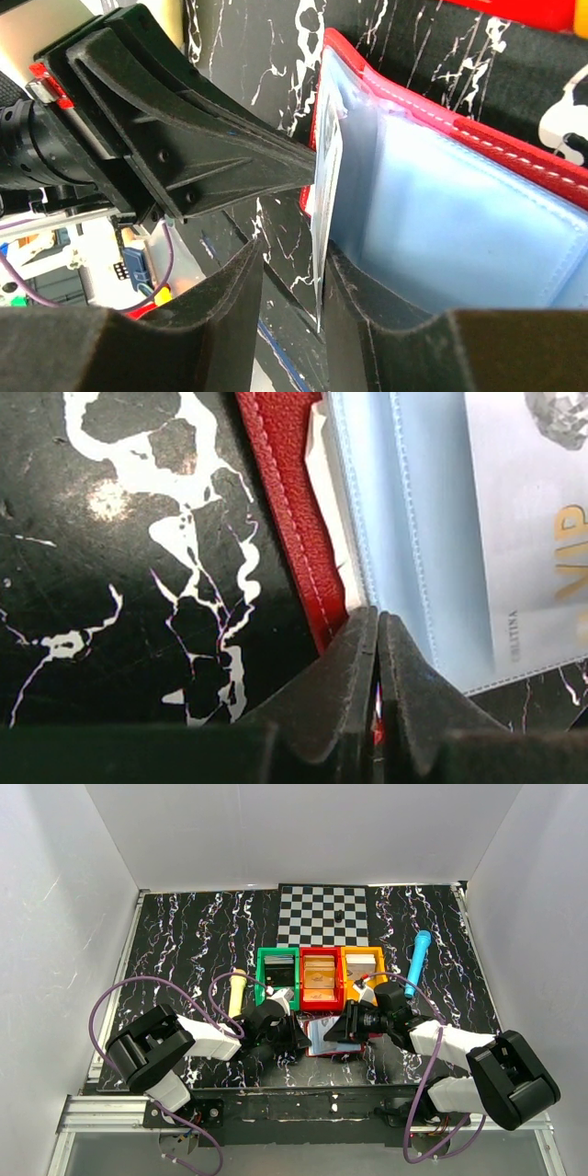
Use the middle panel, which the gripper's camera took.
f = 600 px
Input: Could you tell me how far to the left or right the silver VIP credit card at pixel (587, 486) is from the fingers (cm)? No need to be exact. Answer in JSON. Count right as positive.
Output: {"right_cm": 5}
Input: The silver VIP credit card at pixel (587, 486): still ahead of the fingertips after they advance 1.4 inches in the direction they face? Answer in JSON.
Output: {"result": false}
